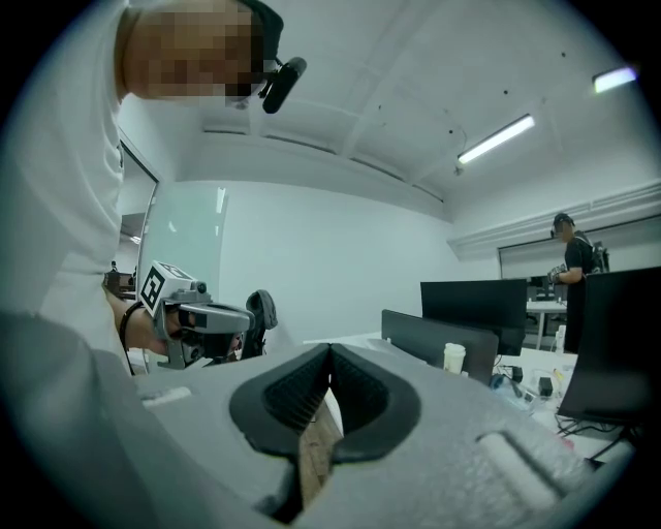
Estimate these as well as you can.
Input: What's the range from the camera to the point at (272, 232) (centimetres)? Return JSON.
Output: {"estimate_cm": 183.5}
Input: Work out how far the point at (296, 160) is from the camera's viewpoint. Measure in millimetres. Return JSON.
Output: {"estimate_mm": 2180}
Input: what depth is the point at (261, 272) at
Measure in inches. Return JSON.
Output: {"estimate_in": 68.1}
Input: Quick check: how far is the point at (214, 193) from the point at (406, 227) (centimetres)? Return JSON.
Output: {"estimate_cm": 301.7}
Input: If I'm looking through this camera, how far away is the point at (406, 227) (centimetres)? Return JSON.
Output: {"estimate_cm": 259.2}
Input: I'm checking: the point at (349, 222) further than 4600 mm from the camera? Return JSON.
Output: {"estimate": false}
